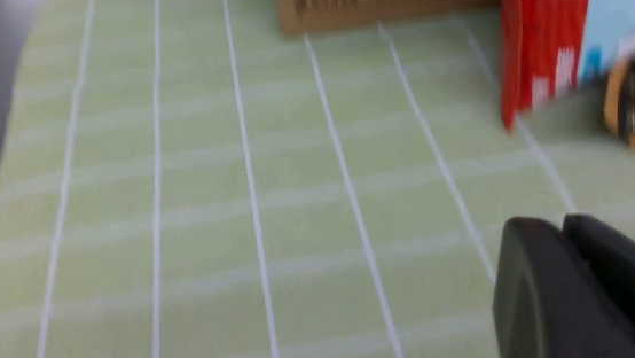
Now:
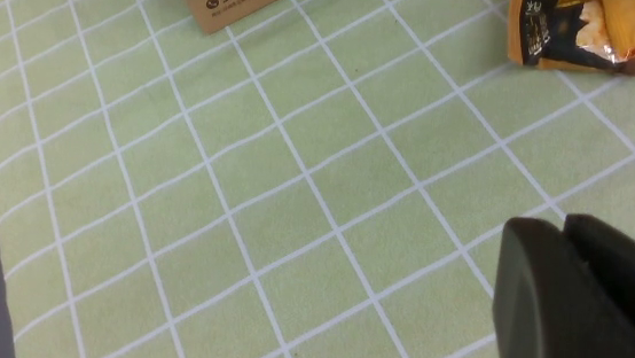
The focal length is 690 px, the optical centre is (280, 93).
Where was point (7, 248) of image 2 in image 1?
[9, 166]
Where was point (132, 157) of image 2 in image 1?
[169, 122]
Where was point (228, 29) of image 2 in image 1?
[306, 36]
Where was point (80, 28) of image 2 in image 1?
[158, 2]
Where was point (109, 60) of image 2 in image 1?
[177, 33]
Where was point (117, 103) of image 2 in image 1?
[171, 70]
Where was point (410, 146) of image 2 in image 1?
[475, 185]
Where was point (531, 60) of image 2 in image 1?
[632, 134]
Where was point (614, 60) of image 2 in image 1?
out of view
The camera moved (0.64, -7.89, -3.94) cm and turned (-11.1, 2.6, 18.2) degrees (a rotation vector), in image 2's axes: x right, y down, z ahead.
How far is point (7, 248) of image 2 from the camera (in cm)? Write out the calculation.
In image 1: (9, 166)
Lens distortion: small
Without the rotation = (9, 166) rotated by (11.1, -2.6, -18.2) degrees = (-8, 121)
Disparity in y = 121 - 248 = -127 px
Pixels from centre = 121 - 93 = 28 px
Depth = (focal length × move down - pixels from centre × move ahead) / disparity = (690 × (-7.89) - 28 × (-3.94)) / (-127) = (-5444.1 - (-110.32)) / (-127) = -5333.78 / (-127) = 42.0 cm
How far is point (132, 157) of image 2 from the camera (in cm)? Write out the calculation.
In image 1: (169, 122)
Lens distortion: small
Without the rotation = (169, 122) rotated by (11.1, -2.6, -18.2) degrees = (130, 28)
Disparity in y = 28 - 157 = -129 px
Pixels from centre = 28 - 93 = -65 px
Depth = (focal length × move down - pixels from centre × move ahead) / disparity = (690 × (-7.89) - (-65) × (-3.94)) / (-129) = (-5444.1 - 256.1) / (-129) = -5700.2 / (-129) = 44.2 cm
